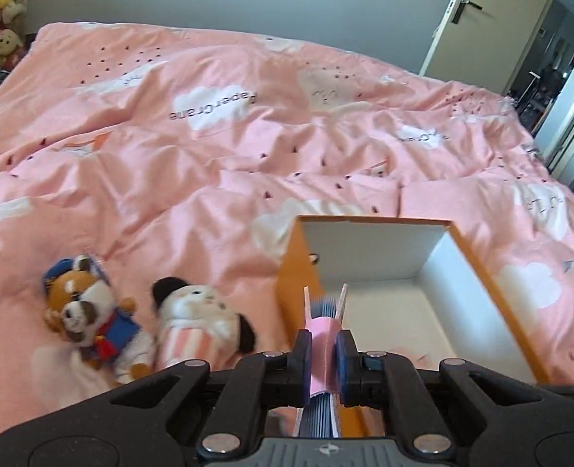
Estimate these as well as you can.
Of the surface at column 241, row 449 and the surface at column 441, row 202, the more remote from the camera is the surface at column 441, row 202.
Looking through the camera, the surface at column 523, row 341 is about 308 mm away.
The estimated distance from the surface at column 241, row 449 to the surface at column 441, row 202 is 554 mm.
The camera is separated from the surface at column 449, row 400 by 80 mm.
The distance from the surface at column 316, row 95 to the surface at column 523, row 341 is 738 mm.
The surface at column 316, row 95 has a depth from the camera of 857 mm.
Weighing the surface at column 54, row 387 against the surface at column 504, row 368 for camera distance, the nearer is the surface at column 54, row 387.
